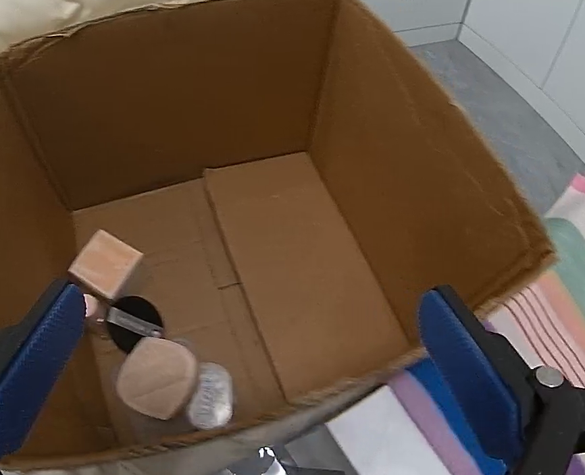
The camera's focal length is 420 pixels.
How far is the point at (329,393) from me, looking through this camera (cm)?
15.5 cm
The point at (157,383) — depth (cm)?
29.2 cm
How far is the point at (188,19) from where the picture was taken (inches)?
10.9 in
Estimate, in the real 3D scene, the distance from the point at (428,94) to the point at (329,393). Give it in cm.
20.7 cm
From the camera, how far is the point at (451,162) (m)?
0.266 m
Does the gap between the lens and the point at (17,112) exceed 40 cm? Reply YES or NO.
NO
